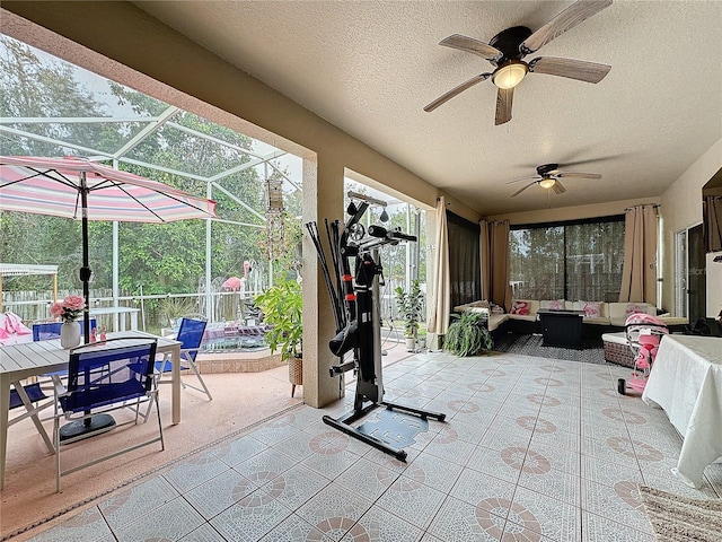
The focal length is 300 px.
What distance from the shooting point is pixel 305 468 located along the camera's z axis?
193 cm

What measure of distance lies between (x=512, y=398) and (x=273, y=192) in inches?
130

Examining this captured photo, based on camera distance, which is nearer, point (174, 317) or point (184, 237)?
point (174, 317)

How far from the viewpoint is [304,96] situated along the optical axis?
2.47 metres

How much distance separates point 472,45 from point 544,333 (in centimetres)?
522

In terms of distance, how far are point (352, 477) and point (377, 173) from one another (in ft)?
9.78

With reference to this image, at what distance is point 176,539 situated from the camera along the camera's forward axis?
1.41 metres

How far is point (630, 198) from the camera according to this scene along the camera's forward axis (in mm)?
5848

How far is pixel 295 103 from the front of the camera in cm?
255

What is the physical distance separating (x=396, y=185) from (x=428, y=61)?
1927 millimetres

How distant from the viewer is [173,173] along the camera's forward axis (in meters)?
4.95

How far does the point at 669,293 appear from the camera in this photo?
5.04 meters

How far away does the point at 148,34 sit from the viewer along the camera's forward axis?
1705 mm

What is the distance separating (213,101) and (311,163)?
3.19 feet

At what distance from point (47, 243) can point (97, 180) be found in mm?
3841

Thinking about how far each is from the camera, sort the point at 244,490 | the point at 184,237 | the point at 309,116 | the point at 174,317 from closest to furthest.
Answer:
the point at 244,490
the point at 309,116
the point at 174,317
the point at 184,237

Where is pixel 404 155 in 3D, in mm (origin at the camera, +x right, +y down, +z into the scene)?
(529, -1409, 3715)

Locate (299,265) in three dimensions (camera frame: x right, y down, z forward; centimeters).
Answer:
(-63, -5, 314)

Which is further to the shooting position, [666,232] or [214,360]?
[666,232]

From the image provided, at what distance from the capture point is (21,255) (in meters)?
4.70

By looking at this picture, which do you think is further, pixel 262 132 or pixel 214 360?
pixel 214 360

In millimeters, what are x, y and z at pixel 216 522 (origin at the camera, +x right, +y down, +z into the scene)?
(-718, 1243, 1510)

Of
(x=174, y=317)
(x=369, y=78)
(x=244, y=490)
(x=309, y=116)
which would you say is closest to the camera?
(x=244, y=490)
